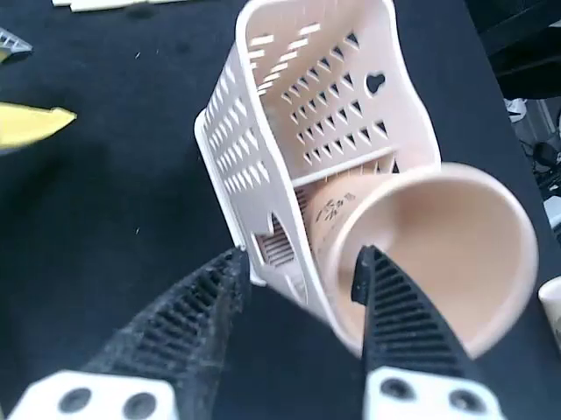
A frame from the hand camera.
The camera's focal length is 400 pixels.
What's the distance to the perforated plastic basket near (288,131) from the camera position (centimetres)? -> 31.2
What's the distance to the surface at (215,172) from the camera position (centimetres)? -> 30.2
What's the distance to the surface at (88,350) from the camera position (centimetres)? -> 28.1
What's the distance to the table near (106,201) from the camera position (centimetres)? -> 29.2
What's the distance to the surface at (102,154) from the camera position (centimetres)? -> 29.4
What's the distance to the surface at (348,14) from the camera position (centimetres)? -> 19.7
